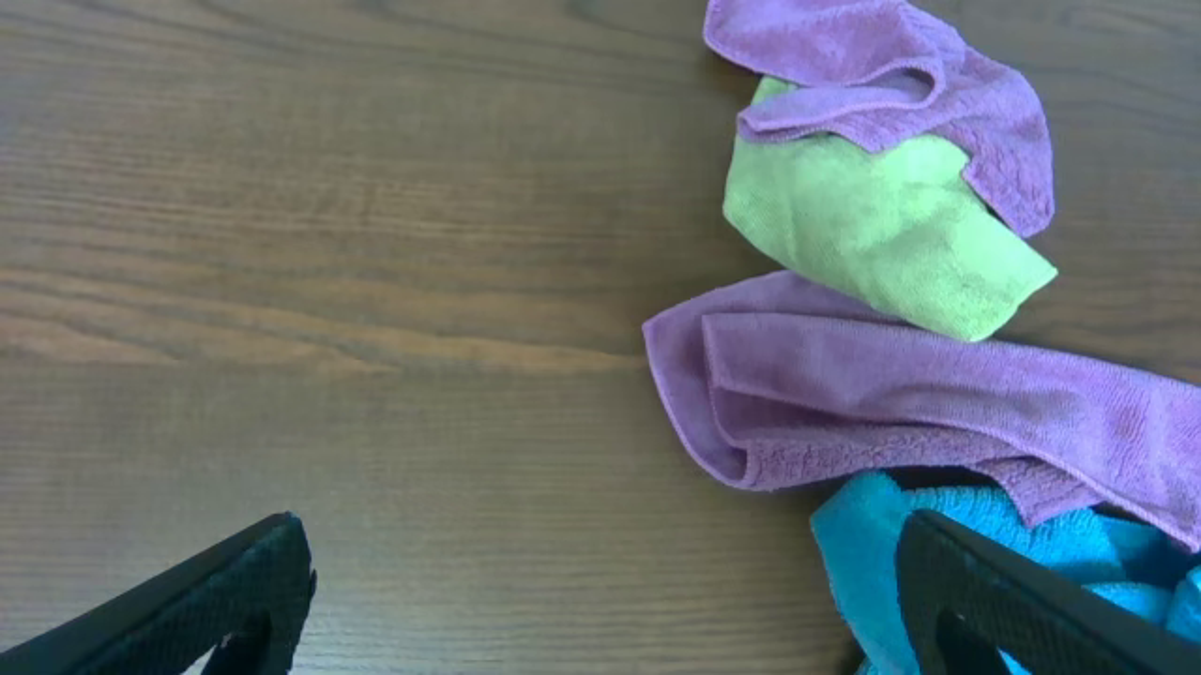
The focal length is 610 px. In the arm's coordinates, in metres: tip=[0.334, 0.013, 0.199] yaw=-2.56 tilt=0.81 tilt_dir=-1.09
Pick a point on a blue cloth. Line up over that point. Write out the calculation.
Blue cloth: pixel (1111, 554)
Going straight down, the gripper lands at: (550, 569)
Offset right in the image ~ 0.268 m
Offset up in the image ~ 0.008 m
Image right, in the arm's axes = (cos(yaw), sin(yaw)) = (cos(-2.56), sin(-2.56)) = (-0.836, -0.549)
Image up, in the arm's axes = (-sin(yaw), cos(yaw)) = (0.549, -0.836)
Move = offset right * image right + offset up * image up = 0.268 * (-0.836, -0.549) + 0.008 * (0.549, -0.836) = (-0.220, -0.154) m
New position = tip + move = (0.334, 0.013) + (-0.220, -0.154) = (0.114, -0.141) m
Length of the move = sqrt((-0.220)**2 + (-0.154)**2) = 0.269 m
Lined up to begin with (within 0.02 m)? 0.269 >= 0.02, so no
